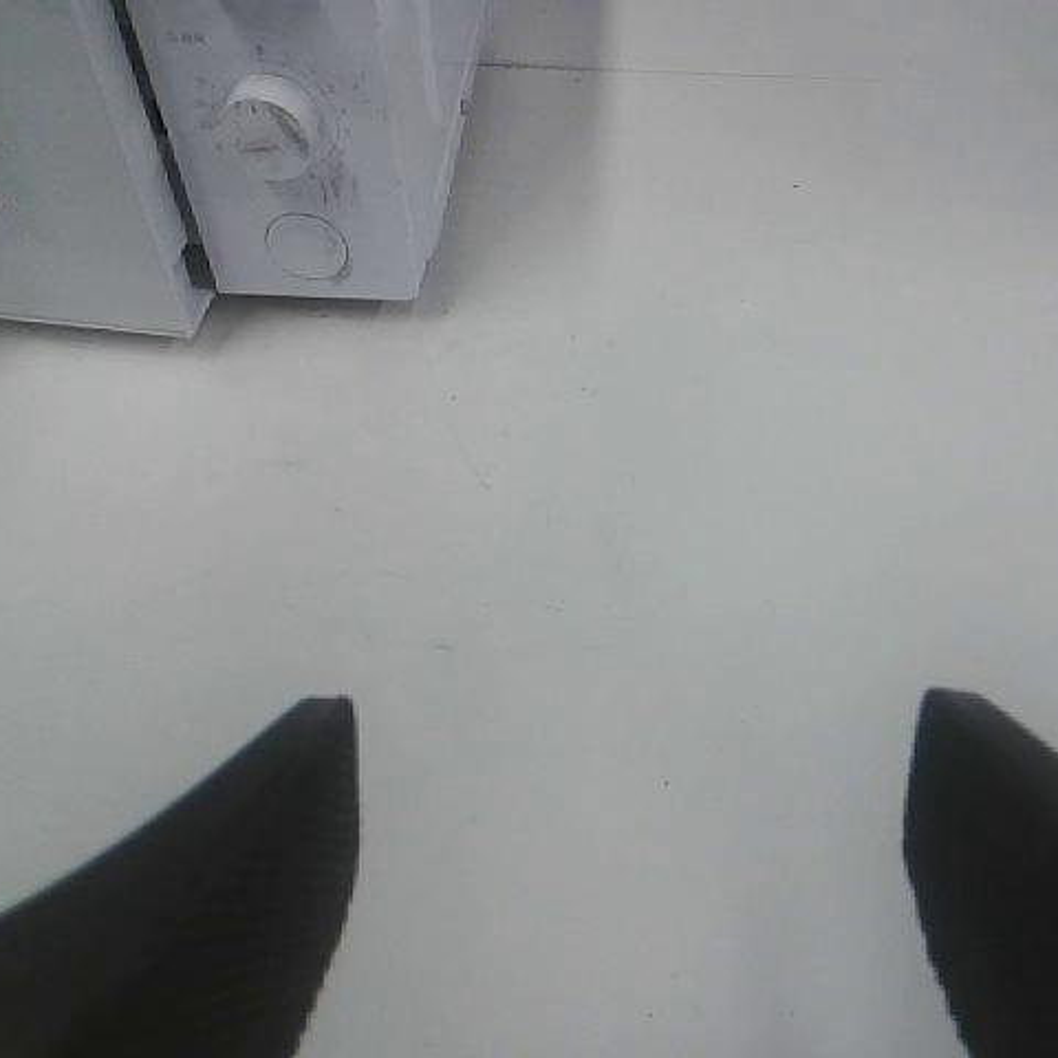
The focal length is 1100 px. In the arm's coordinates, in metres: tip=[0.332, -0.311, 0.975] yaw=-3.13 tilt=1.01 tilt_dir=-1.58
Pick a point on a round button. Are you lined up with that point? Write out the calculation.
Round button: at (309, 247)
Going straight down, the gripper lands: below the image
Error right in the image ≈ -0.127 m
Error up in the image ≈ 0.335 m
Image right, in the arm's axes = (cos(yaw), sin(yaw)) = (cos(-3.13), sin(-3.13)) = (-1.000, -0.012)
Image up, in the arm's axes = (-sin(yaw), cos(yaw)) = (0.012, -1.000)
Move = error right · image right + error up · image up = -0.127 · (-1.000, -0.012) + 0.335 · (0.012, -1.000) = (0.131, -0.333) m
Target = tip + move = (0.332, -0.311) + (0.131, -0.333) = (0.463, -0.644) m
Distance to move = √(0.131² + (-0.333)²) = 0.358 m
Lined up (within 0.02 m)? 0.358 ≥ 0.02, so no
